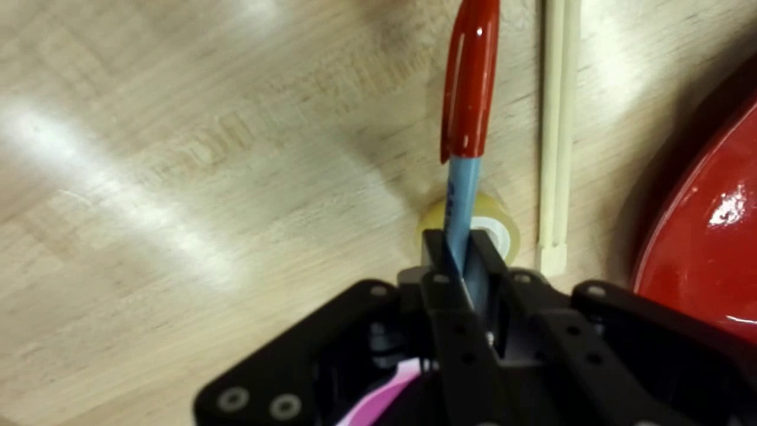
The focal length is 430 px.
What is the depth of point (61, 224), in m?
0.177
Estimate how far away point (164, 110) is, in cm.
15.9
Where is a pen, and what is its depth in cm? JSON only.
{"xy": [471, 57], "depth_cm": 13.0}
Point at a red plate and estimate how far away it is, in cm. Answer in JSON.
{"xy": [695, 276], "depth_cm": 23.8}
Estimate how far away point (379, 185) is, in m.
0.187
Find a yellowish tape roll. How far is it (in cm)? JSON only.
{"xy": [492, 219], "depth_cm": 18.8}
